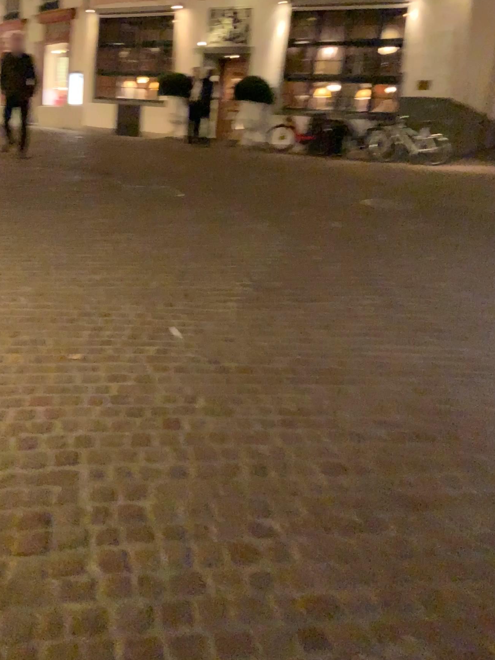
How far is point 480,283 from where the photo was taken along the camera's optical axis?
5.01m

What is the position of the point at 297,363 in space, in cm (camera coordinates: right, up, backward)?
(27, -18, -327)

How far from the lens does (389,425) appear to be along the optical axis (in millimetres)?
2737

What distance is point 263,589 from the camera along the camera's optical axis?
175 cm

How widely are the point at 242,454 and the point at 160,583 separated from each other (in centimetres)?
75

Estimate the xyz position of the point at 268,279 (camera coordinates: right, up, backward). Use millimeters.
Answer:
(160, 378, -4591)

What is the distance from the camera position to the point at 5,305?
3641mm

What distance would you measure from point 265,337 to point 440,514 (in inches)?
63.6

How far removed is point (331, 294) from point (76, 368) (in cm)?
212

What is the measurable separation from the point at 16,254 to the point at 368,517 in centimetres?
350

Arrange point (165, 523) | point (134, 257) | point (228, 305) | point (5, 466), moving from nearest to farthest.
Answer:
1. point (165, 523)
2. point (5, 466)
3. point (228, 305)
4. point (134, 257)

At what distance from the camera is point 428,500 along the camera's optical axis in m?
2.24

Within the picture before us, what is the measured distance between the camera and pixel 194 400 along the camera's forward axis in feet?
9.14

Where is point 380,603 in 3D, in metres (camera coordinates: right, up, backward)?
(0.38, -0.78, -1.75)

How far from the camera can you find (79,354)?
3.10 meters

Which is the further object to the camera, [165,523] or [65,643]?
[165,523]

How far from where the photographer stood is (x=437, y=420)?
9.29 ft

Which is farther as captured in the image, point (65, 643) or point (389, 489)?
point (389, 489)

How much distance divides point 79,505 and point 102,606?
1.43 feet

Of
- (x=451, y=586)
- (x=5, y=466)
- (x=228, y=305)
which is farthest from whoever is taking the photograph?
(x=228, y=305)

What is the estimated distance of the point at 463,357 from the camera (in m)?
3.57

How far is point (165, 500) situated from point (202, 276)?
2.59 m

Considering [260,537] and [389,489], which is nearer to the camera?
[260,537]
